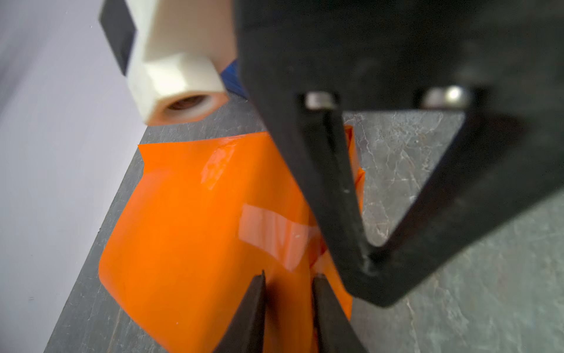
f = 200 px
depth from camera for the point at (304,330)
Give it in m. 0.076
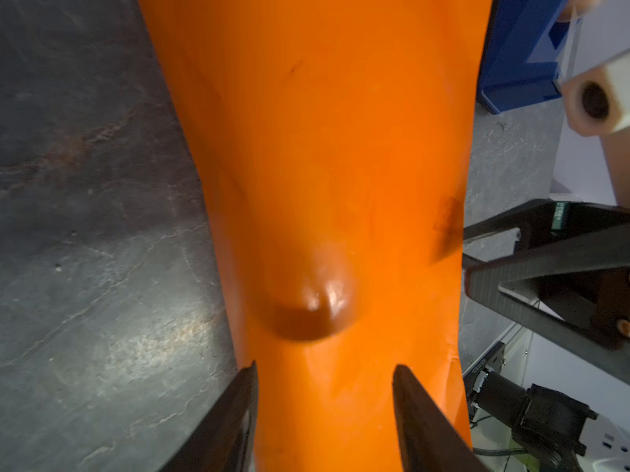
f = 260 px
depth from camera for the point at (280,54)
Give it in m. 0.084
